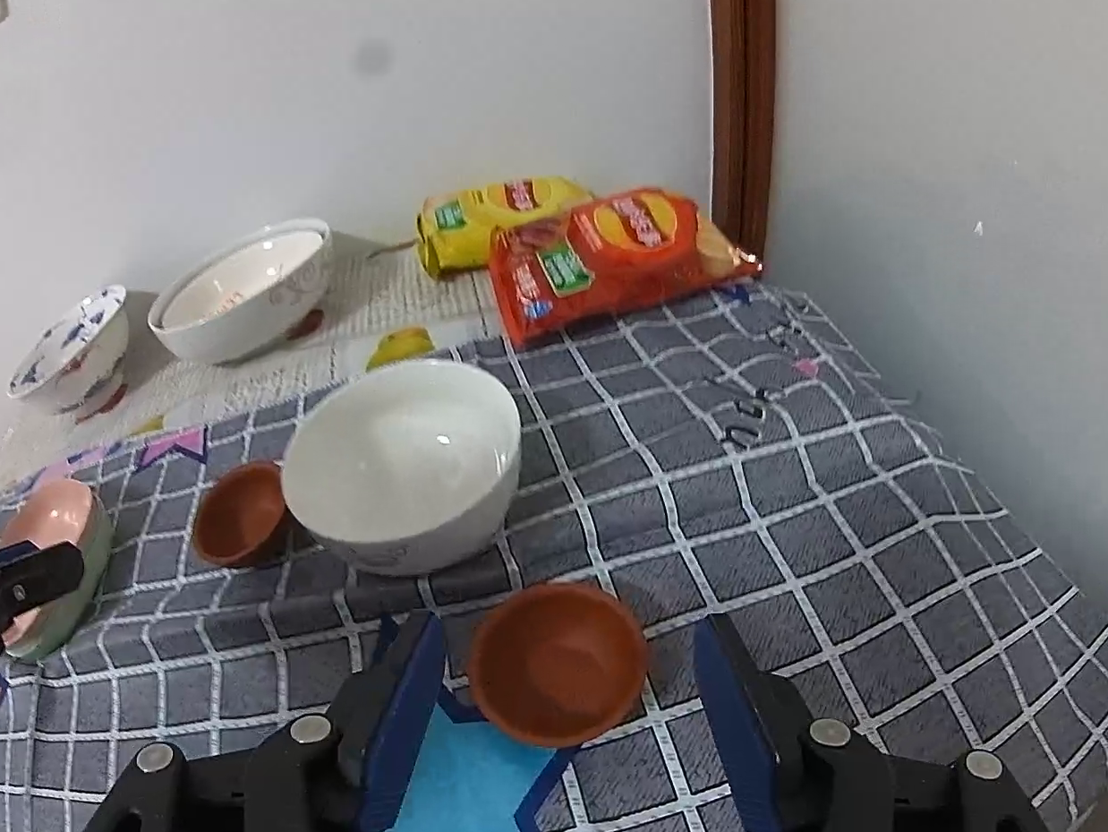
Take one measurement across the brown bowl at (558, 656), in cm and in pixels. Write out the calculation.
Physical size ≈ 7.1 cm
Edges: (472, 643), (642, 685)
Size in the image = √((642 − 472)² + (685 − 643)²) = 175 px
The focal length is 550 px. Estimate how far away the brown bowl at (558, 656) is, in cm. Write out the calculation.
Distance = focal length × physical size / size in the image = 550 × 7.1 / 175 = 22.3 cm
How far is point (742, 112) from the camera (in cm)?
49.2
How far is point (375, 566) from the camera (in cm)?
23.7
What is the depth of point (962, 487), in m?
0.290
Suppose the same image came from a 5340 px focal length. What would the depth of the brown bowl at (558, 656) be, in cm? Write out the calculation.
Distance = focal length × physical size / size in the image = 5340 × 7.1 / 175 = 216.7 cm
